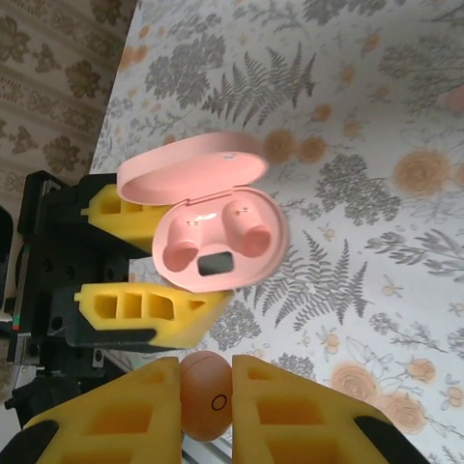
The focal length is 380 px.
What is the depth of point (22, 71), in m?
0.610
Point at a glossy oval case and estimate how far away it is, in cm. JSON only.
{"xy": [217, 237], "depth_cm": 15.4}
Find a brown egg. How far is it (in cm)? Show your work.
Position in the image: (205, 398)
Opposite edges: (206, 351), (206, 441)
Size in the image = 441 - 351 = 90 px
Actual size ≈ 2.2 cm
Depth = focal length × actual size / size in the image = 380 × 2.2 / 90 = 9.3 cm
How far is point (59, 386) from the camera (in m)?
0.404
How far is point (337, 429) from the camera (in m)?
0.059
